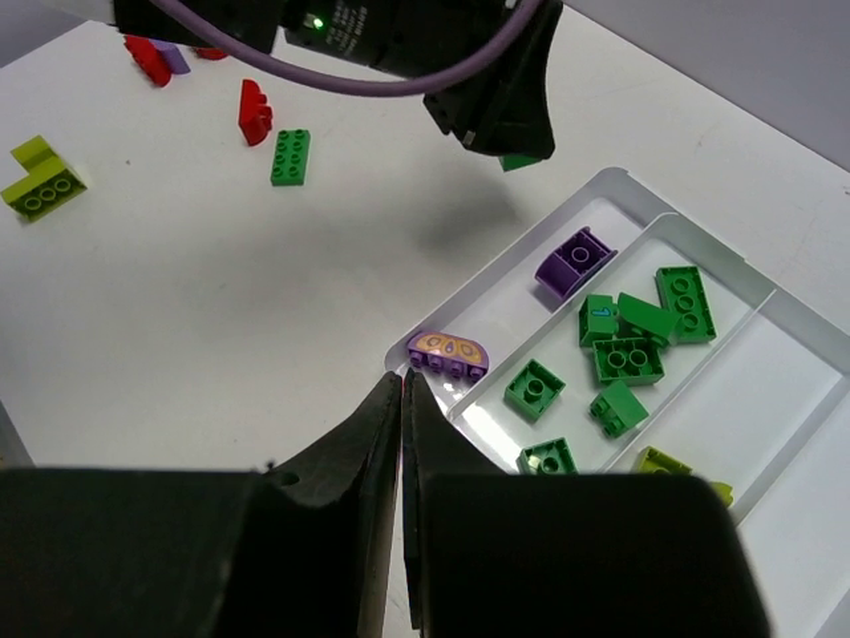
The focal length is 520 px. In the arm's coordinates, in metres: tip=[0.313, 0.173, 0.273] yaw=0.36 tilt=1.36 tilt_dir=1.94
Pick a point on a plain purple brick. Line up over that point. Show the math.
Plain purple brick: at (565, 271)
Where the gripper would land: (437, 511)
Offset right in the image ≈ 0.102 m
Offset up in the image ≈ 0.171 m
Image right, in the arm's axes = (cos(yaw), sin(yaw)) = (cos(0.36), sin(0.36)) = (0.936, 0.352)
Image up, in the arm's axes = (-sin(yaw), cos(yaw)) = (-0.352, 0.936)
Move = offset right · image right + offset up · image up = 0.102 · (0.936, 0.352) + 0.171 · (-0.352, 0.936) = (0.035, 0.196) m
Goal = tip + move = (0.313, 0.173) + (0.035, 0.196) = (0.348, 0.369) m
Length of the move = √(0.035² + 0.196²) = 0.199 m
Already lined up (within 0.02 m)? 0.199 ≥ 0.02, so no
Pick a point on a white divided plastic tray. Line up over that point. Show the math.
White divided plastic tray: at (741, 402)
Where the gripper would land: (437, 511)
Offset right in the image ≈ 0.232 m
Offset up in the image ≈ 0.076 m
Image right, in the arm's axes = (cos(yaw), sin(yaw)) = (cos(0.36), sin(0.36)) = (0.936, 0.352)
Image up, in the arm's axes = (-sin(yaw), cos(yaw)) = (-0.352, 0.936)
Move = offset right · image right + offset up · image up = 0.232 · (0.936, 0.352) + 0.076 · (-0.352, 0.936) = (0.190, 0.153) m
Goal = tip + move = (0.313, 0.173) + (0.190, 0.153) = (0.503, 0.326) m
Length of the move = √(0.190² + 0.153²) = 0.244 m
Already lined up (within 0.02 m)? 0.244 ≥ 0.02, so no
